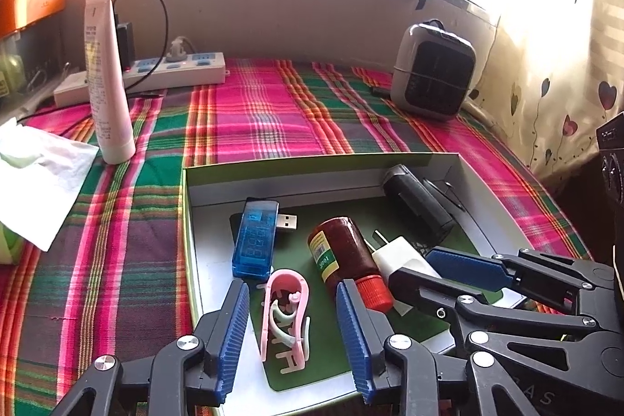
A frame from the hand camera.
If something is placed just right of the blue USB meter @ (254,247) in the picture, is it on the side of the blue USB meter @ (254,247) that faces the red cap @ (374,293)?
Yes.
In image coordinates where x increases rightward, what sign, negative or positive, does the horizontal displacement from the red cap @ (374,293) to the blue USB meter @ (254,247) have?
Negative.
